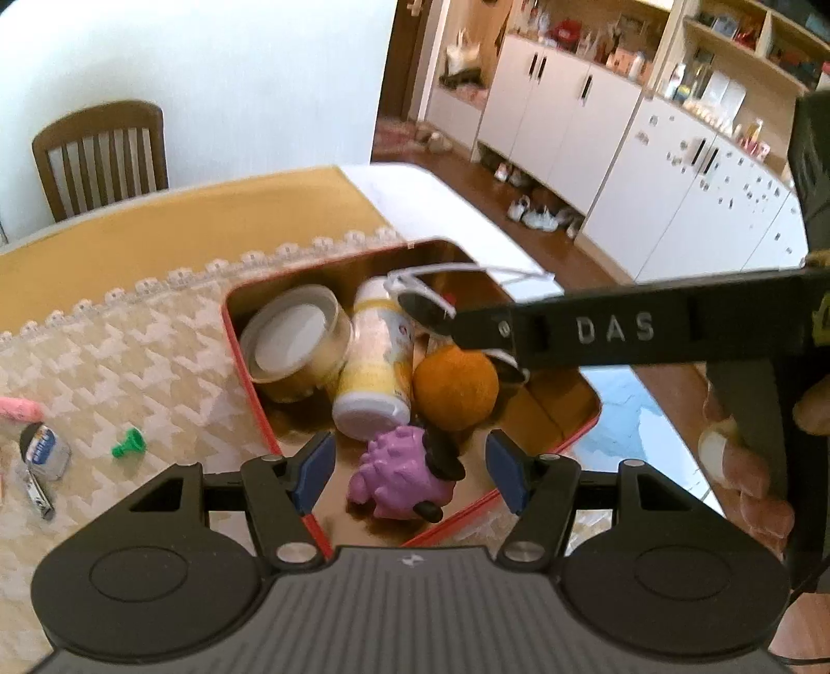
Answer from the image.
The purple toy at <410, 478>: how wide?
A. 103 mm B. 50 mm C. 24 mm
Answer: B.
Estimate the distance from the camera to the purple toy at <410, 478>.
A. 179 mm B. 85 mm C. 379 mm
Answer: A.
